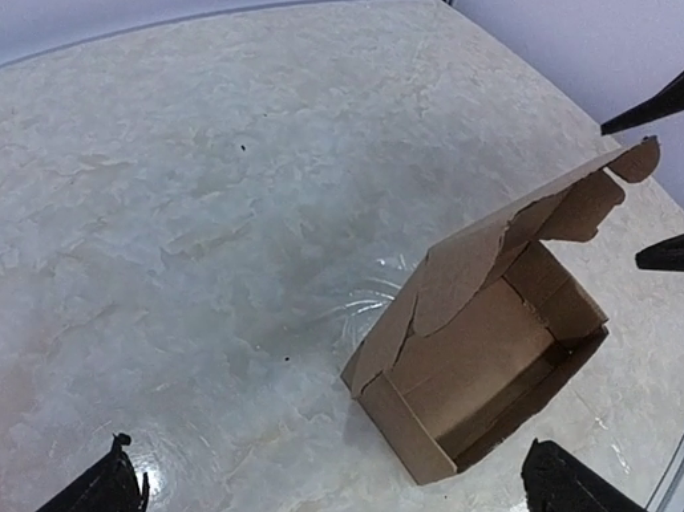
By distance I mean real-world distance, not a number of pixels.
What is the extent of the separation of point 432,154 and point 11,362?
412mm

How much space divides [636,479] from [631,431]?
43 millimetres

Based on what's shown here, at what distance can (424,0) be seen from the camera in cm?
73.5

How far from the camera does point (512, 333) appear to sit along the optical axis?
356mm

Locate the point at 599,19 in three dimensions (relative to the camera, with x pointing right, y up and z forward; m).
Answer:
(0.422, 0.380, 0.614)

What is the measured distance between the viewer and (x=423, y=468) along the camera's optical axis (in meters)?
0.26

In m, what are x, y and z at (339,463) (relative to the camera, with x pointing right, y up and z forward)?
(-0.001, -0.127, 0.268)

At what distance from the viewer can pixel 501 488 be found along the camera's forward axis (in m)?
0.28

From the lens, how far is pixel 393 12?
26.02 inches

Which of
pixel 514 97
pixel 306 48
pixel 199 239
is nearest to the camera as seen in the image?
pixel 199 239

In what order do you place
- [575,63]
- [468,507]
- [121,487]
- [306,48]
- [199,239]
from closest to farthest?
1. [121,487]
2. [468,507]
3. [199,239]
4. [306,48]
5. [575,63]

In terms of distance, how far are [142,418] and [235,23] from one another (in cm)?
48.0

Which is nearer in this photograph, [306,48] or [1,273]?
[1,273]

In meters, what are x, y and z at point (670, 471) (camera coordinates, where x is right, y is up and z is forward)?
(0.289, -0.190, 0.312)

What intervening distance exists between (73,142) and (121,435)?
0.848 feet

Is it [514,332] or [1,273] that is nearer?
[1,273]

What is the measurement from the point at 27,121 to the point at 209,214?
0.21 m

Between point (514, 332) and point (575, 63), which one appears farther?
point (575, 63)

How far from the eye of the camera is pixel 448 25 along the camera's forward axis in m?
0.69

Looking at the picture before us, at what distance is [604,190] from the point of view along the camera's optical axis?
0.29m

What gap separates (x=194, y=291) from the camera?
1.020 feet

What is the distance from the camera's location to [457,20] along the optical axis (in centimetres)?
71.3

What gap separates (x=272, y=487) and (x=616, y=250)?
0.43 m
